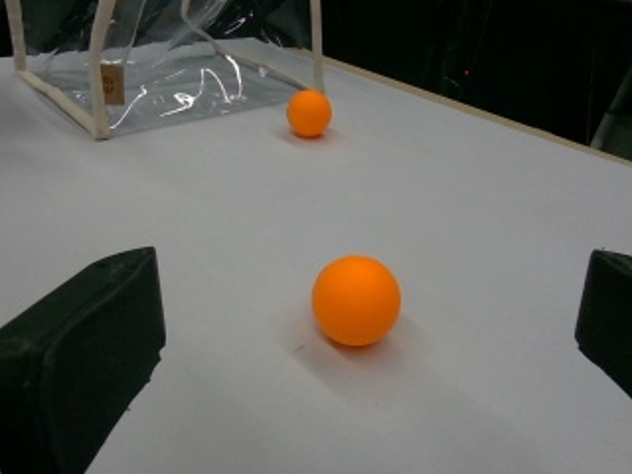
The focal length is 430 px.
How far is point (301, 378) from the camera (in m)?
0.182
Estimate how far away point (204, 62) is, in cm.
55.0
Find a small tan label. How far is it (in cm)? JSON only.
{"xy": [111, 70], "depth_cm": 34.0}
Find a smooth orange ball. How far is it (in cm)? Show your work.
Location: (356, 299)
Edges: (356, 255), (356, 344)
Size in pixels = 344 − 255 = 89 px
Actual size ≈ 3.8 cm
Depth = focal length × actual size ÷ size in pixels = 430 × 3.8 ÷ 89 = 18.4 cm
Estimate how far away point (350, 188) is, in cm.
32.1
